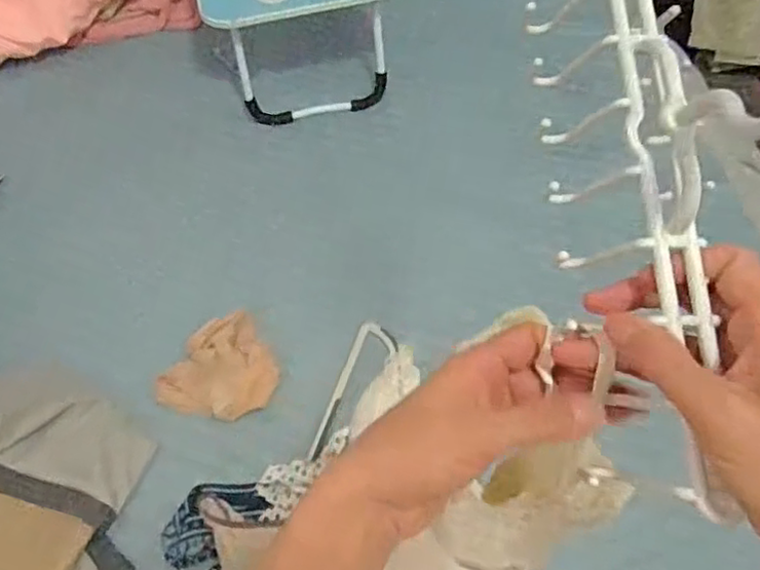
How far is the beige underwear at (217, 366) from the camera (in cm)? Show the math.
Endpoints: (155, 380), (280, 379)
Physical span ≈ 18.3 cm
Span in the image = √((280 − 155)² + (380 − 379)²) = 125 px
Focal length ≈ 650 px
Distance from the camera = focal length × physical span / span in the image = 650 × 18.3 / 125 = 95.2 cm
